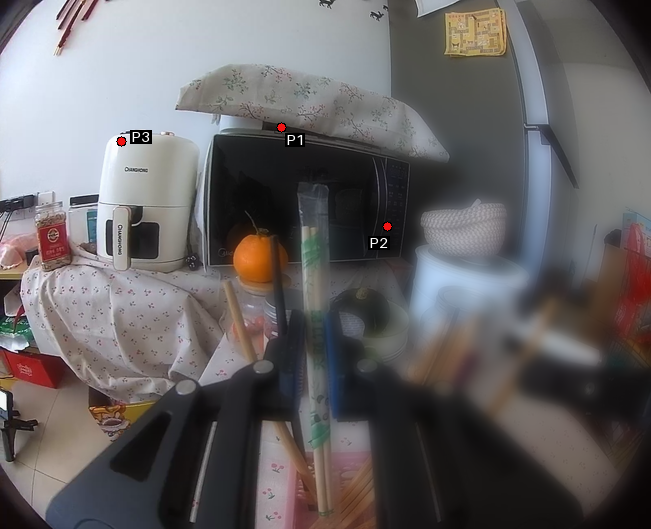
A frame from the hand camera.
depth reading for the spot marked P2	55.8 cm
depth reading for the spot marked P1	42.8 cm
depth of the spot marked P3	34.8 cm
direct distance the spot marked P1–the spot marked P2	31.5 cm
